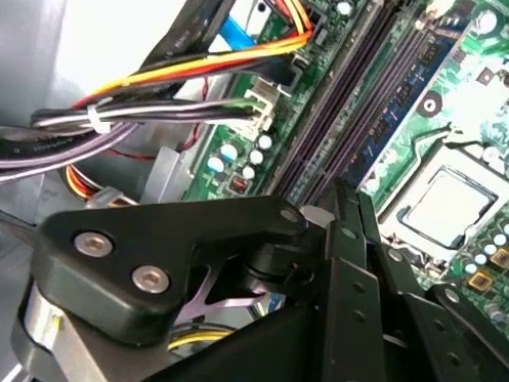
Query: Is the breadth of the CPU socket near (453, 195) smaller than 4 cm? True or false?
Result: false
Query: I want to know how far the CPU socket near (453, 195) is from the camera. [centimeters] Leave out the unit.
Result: 20.1
